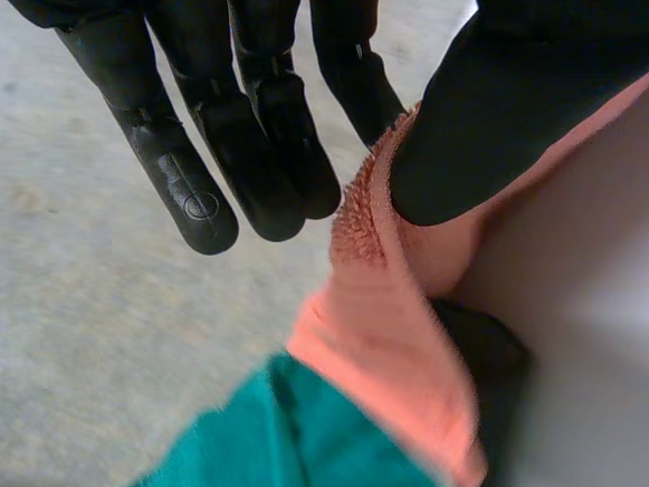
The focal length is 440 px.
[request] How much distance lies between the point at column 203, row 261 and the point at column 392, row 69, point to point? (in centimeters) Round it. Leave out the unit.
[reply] 41
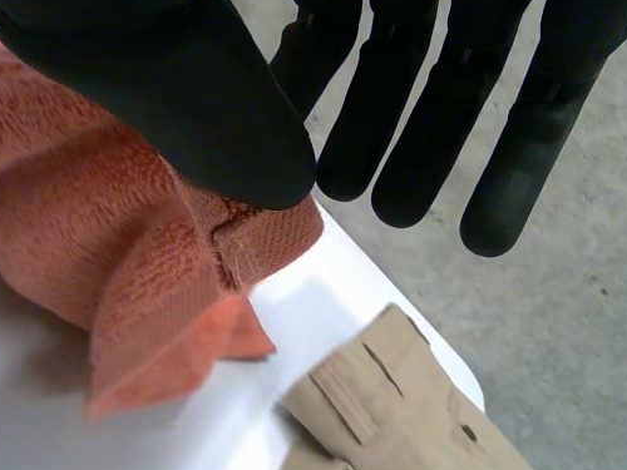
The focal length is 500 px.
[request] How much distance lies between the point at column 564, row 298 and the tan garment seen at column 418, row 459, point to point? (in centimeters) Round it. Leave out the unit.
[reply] 46
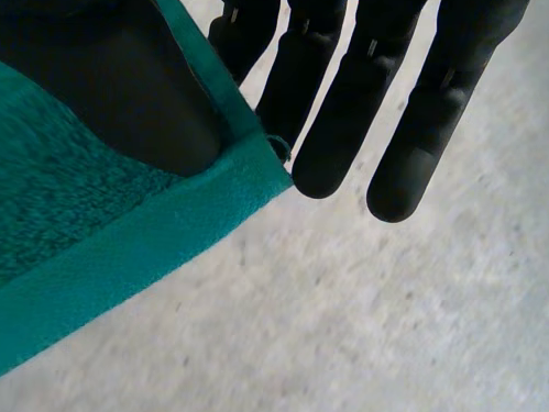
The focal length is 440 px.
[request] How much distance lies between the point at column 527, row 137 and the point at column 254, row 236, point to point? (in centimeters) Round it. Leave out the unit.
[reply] 62
